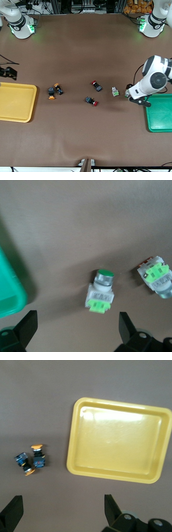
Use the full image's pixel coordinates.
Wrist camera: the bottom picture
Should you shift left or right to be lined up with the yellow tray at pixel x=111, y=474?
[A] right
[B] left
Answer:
[A] right
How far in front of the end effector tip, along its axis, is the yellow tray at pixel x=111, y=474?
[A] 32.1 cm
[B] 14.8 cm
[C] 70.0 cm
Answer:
[A] 32.1 cm
